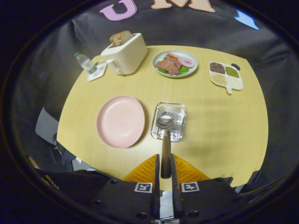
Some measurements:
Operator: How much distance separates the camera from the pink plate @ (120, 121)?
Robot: Around 375 mm
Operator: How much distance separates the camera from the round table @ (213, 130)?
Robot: Around 281 mm
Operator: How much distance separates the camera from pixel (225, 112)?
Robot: Around 289 mm
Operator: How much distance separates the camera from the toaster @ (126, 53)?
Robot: Around 330 mm
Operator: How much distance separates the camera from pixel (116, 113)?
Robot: Around 388 mm
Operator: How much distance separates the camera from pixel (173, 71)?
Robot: Around 348 mm
